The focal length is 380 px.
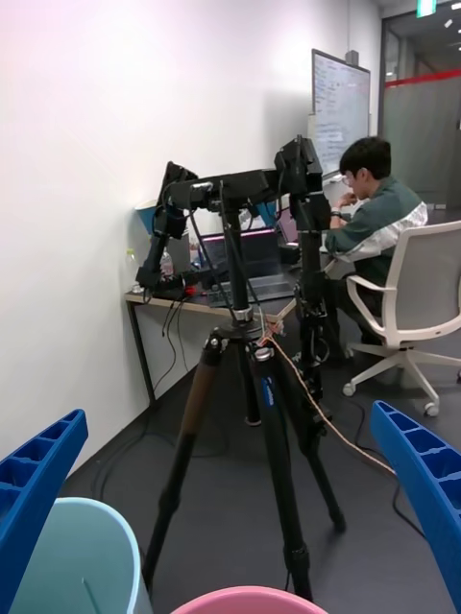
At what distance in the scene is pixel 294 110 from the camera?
10.473ft

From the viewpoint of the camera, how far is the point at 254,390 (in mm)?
795

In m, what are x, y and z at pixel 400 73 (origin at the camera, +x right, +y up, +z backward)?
(2.609, 3.563, -5.595)

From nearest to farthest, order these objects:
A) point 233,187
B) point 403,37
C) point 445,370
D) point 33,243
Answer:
point 233,187, point 33,243, point 445,370, point 403,37

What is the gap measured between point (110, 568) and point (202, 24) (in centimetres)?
249.4

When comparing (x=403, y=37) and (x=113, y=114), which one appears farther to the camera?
(x=403, y=37)

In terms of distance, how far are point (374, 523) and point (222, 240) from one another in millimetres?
1255

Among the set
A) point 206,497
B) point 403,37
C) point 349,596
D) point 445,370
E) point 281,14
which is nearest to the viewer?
point 349,596

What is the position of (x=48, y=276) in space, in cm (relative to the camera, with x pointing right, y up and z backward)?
(-68.4, 12.8, -144.4)

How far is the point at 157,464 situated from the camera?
5.506 ft

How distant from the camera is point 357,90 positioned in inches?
140.80

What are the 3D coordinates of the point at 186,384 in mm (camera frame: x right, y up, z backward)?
(-233, -438, -2228)

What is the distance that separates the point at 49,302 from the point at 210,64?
5.434 feet

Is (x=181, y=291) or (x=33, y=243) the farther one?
(x=181, y=291)

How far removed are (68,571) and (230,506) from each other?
122.1 cm

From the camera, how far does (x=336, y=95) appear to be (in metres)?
3.119

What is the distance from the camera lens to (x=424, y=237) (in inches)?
61.69

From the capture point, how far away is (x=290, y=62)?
3.012m

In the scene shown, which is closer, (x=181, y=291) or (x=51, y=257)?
(x=51, y=257)

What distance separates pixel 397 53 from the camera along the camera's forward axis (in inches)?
218.28

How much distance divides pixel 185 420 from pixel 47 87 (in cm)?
130.9

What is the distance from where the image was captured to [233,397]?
82.32 inches

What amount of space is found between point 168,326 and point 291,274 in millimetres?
727
